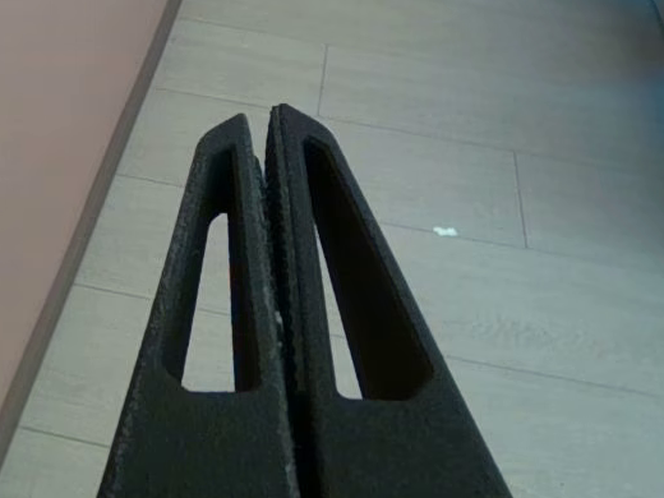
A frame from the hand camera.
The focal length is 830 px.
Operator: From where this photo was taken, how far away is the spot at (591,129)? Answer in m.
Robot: 1.380 metres
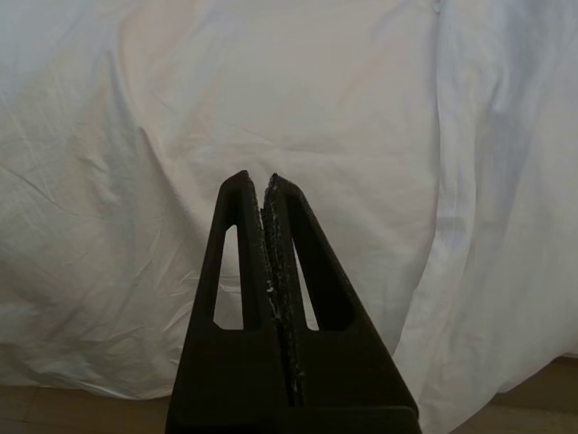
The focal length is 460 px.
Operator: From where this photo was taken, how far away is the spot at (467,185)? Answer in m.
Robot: 0.408 metres
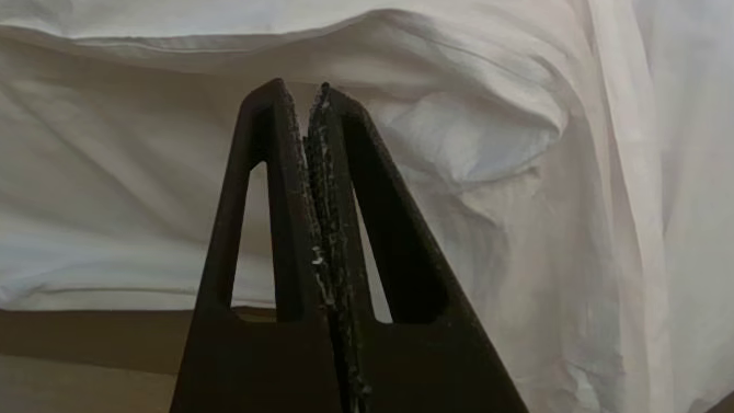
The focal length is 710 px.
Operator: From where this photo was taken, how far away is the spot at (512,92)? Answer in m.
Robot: 0.262 metres
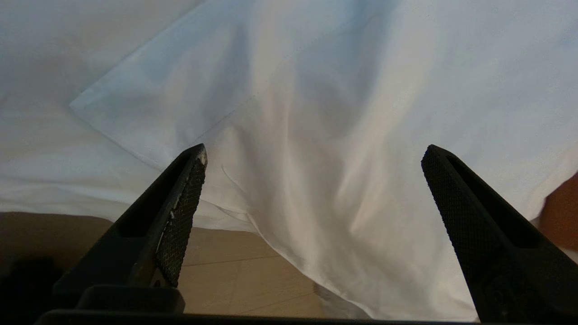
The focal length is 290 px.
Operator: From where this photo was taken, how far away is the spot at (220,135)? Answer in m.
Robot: 0.154 metres
